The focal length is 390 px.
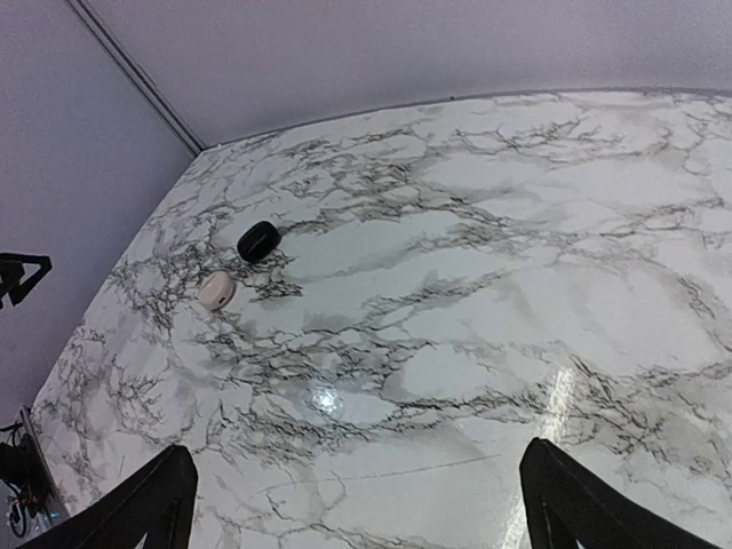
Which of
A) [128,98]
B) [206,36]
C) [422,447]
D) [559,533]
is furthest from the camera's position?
[128,98]

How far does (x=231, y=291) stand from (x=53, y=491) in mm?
418

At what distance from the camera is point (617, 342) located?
22.0 cm

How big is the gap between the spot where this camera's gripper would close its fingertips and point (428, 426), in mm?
173

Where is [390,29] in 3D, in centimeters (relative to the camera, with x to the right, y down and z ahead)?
(4.7, -32.8, 46.4)

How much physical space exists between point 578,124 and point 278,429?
1.374ft

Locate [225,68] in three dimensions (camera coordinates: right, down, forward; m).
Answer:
(-0.243, -0.380, 0.642)

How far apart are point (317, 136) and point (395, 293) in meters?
0.363

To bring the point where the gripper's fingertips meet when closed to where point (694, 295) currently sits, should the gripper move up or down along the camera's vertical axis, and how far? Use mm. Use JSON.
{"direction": "up", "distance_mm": 35}

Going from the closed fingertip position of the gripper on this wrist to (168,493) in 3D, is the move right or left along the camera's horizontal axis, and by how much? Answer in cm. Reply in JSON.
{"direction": "left", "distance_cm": 4.6}

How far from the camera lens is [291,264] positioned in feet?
1.398

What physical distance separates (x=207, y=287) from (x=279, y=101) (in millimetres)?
405

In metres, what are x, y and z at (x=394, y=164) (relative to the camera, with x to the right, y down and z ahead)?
(0.045, -0.127, 0.452)

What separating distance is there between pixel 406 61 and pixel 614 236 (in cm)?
38.0

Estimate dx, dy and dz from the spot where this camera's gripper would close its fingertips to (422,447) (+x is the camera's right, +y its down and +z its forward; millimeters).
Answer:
(43, 65, 150)

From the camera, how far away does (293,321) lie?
37.1 centimetres

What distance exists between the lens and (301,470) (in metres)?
0.271

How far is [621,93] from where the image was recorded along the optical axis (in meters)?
0.349

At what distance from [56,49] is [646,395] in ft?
3.482

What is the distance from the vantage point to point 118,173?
0.754 metres

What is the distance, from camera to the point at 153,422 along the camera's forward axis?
37.6cm

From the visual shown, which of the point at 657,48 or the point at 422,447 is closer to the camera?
the point at 422,447

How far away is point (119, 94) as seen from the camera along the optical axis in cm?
72.3

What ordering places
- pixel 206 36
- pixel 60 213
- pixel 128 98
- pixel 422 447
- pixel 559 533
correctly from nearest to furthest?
pixel 559 533 < pixel 422 447 < pixel 206 36 < pixel 60 213 < pixel 128 98

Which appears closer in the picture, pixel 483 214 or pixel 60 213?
pixel 483 214

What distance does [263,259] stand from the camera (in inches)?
18.04

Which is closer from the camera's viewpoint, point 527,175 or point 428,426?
point 428,426
